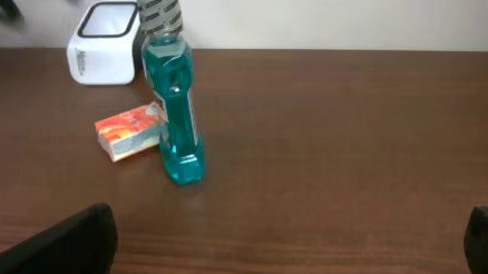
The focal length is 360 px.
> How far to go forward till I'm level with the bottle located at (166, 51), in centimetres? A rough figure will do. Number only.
19
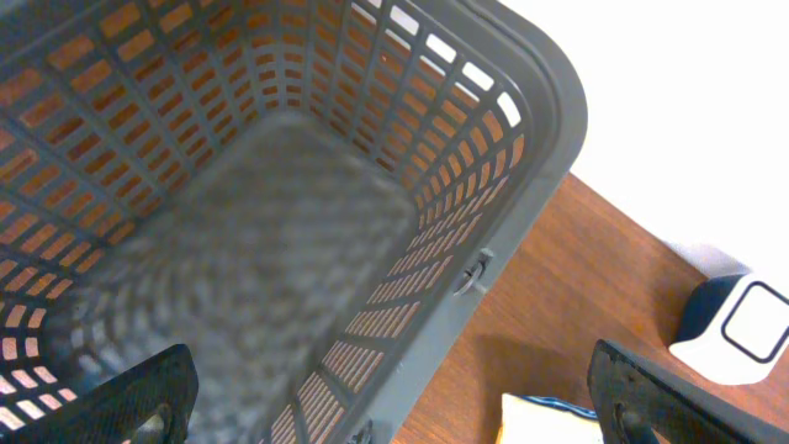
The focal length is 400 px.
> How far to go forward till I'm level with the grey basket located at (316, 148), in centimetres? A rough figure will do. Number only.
41
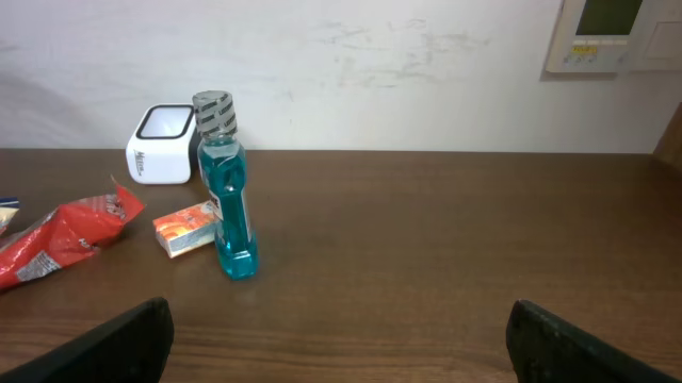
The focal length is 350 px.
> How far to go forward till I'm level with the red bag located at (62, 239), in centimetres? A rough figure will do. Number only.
22
